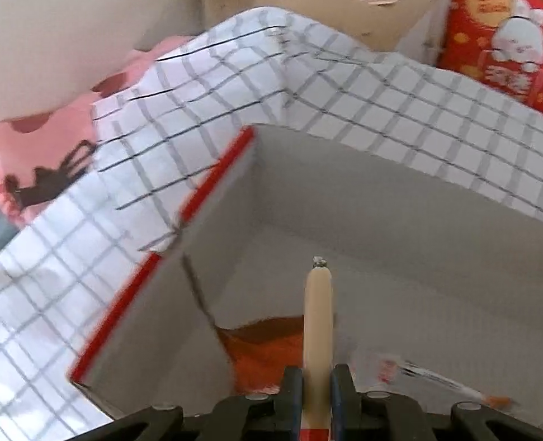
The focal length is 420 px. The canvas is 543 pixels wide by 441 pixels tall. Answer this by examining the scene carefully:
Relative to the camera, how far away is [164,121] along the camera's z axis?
16.82 inches

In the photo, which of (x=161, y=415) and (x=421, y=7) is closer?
(x=161, y=415)

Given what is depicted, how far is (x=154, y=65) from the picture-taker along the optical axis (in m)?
0.476

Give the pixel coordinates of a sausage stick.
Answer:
(317, 328)

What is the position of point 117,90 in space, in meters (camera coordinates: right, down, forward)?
(-0.206, -0.176, 0.514)

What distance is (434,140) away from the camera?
43.5 centimetres

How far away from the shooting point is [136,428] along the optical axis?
0.265ft

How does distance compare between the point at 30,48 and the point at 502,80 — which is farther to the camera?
the point at 502,80

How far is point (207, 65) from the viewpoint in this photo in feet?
1.594

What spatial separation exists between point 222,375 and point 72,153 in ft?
1.040

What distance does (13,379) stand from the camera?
10.52 inches

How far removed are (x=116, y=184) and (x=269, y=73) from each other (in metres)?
0.210

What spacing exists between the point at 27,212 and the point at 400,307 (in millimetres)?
355

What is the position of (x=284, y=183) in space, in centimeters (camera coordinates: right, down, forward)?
(1.0, -2.9, 31.8)

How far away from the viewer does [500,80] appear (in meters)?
0.843

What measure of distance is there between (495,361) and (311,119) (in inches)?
12.39

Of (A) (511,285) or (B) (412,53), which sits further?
(B) (412,53)

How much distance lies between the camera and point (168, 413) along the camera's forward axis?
89 millimetres
